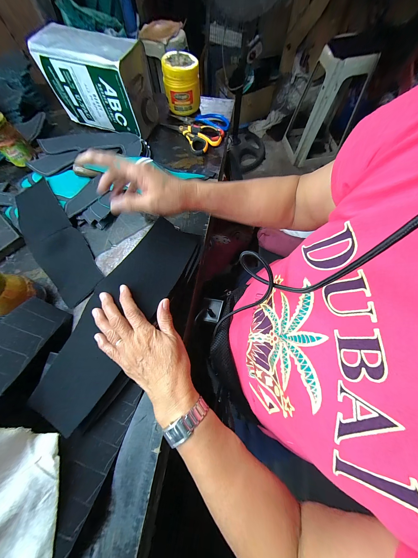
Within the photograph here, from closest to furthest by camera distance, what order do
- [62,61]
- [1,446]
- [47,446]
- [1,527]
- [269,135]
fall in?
[1,527] < [1,446] < [47,446] < [62,61] < [269,135]

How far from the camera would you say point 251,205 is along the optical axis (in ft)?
1.065

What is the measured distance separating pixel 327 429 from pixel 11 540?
1.099 feet

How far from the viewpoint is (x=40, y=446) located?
0.812 feet

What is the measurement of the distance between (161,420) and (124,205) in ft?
0.938

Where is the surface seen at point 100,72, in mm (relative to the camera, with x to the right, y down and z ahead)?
(-226, -432, 404)

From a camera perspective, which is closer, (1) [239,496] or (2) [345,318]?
(2) [345,318]

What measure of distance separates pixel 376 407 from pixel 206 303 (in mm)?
291

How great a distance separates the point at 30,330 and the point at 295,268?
1.248 ft

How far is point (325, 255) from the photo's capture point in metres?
0.194

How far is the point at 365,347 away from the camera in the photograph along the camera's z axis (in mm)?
154

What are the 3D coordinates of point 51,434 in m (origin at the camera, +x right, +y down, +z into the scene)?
(-0.212, 0.209, 0.260)

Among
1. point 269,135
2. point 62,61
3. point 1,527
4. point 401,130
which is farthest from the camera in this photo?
point 269,135

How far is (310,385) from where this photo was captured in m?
0.177

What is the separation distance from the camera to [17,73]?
52.3 cm

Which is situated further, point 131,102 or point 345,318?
point 131,102

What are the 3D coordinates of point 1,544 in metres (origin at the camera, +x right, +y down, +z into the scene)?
(-0.208, 0.266, 0.193)

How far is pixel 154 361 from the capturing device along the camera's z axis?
245 millimetres

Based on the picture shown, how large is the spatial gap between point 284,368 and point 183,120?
0.660 meters

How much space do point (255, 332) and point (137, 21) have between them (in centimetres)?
242.0

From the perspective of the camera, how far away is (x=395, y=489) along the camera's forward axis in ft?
0.412

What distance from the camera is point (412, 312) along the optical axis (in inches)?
5.29
